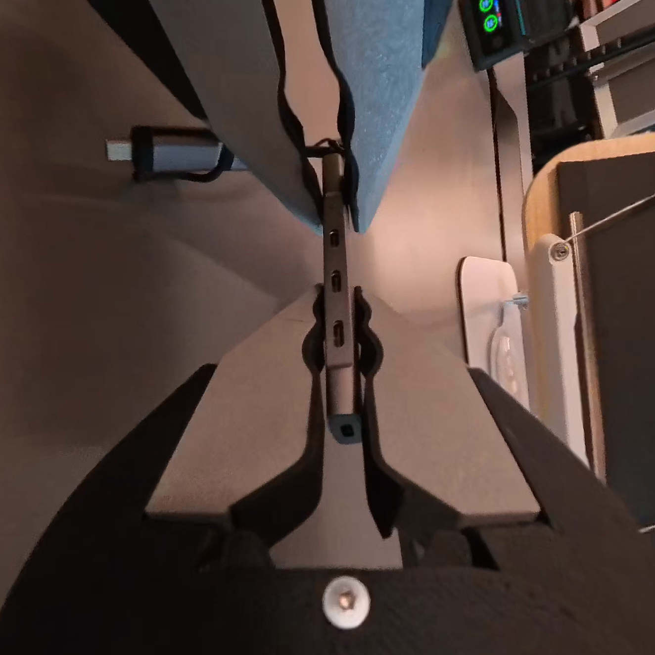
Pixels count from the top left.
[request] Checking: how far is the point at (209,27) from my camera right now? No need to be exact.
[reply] 10 centimetres
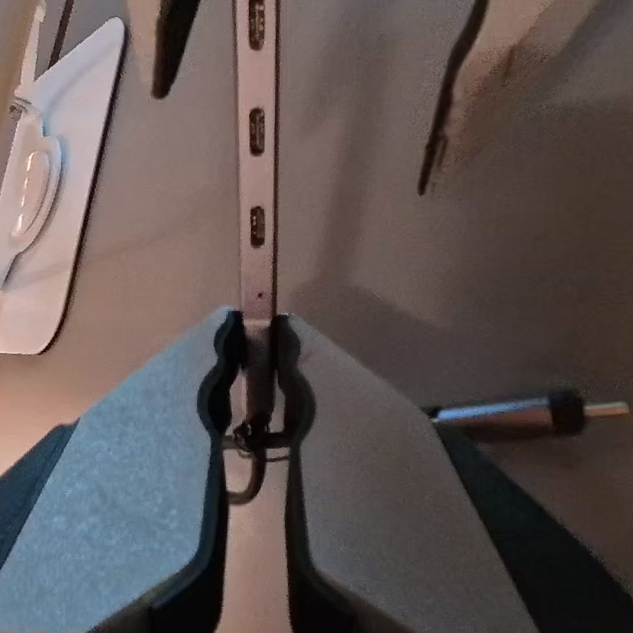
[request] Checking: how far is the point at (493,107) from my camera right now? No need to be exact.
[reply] 11 centimetres
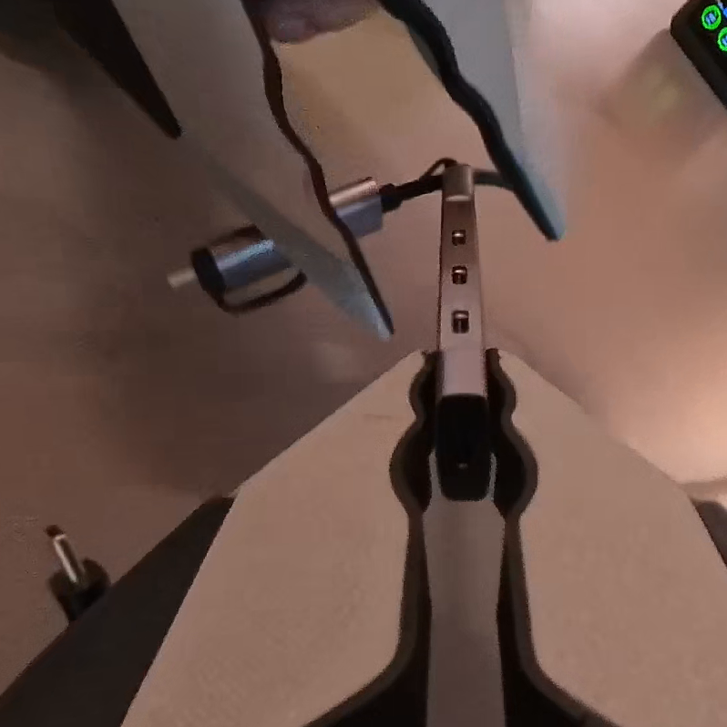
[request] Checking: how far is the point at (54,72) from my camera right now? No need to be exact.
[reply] 25 centimetres
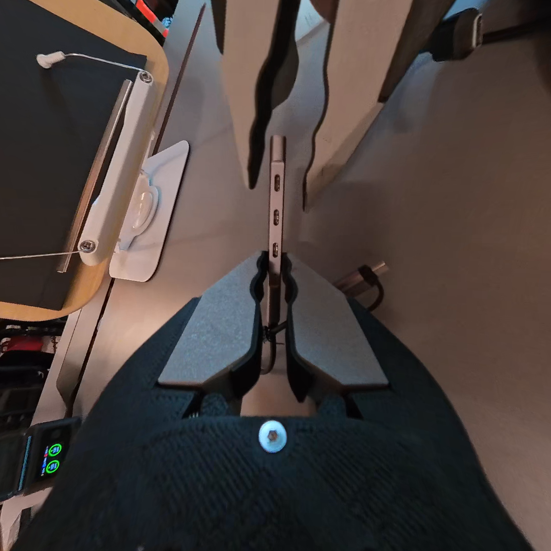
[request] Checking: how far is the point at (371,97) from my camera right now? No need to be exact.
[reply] 9 centimetres
